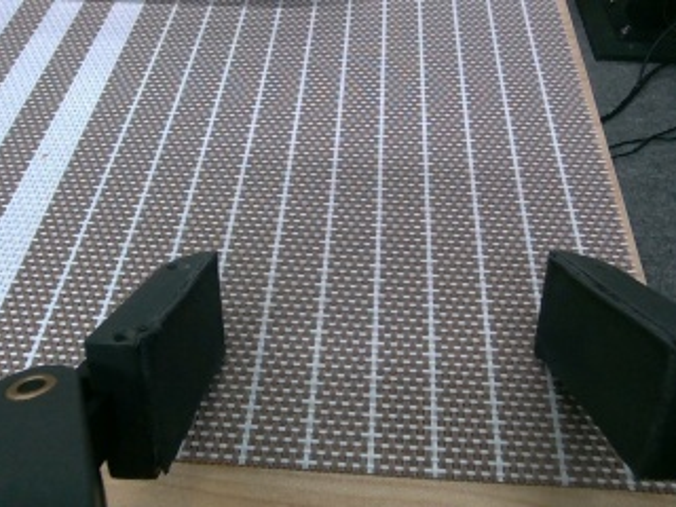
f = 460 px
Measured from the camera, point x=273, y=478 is 3.6 inches away.
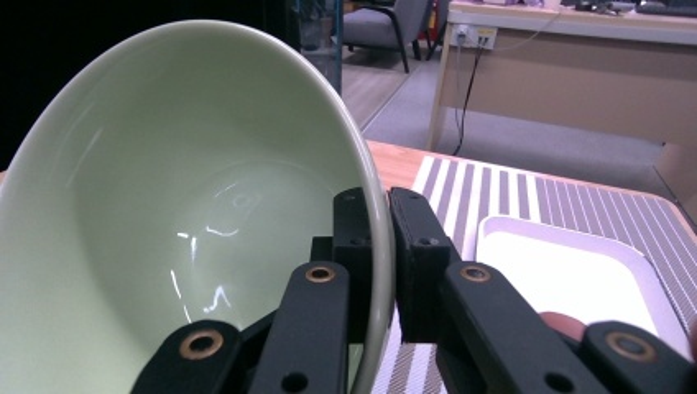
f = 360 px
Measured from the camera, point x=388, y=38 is 128.0 inches away.
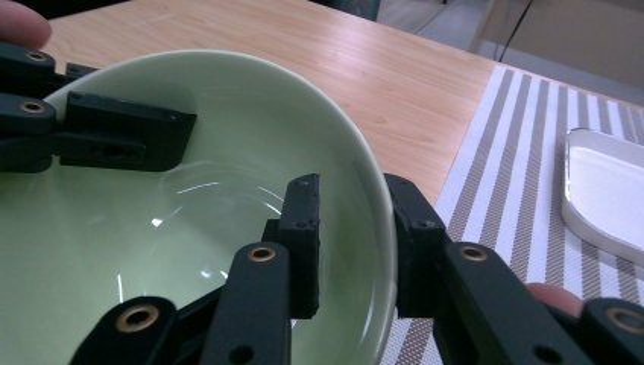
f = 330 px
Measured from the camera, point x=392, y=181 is 3.8 inches away.
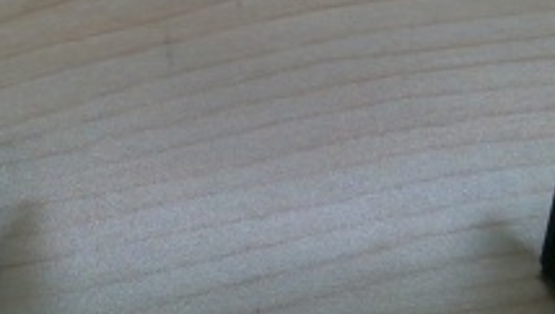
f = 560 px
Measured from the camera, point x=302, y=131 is 4.3 inches away.
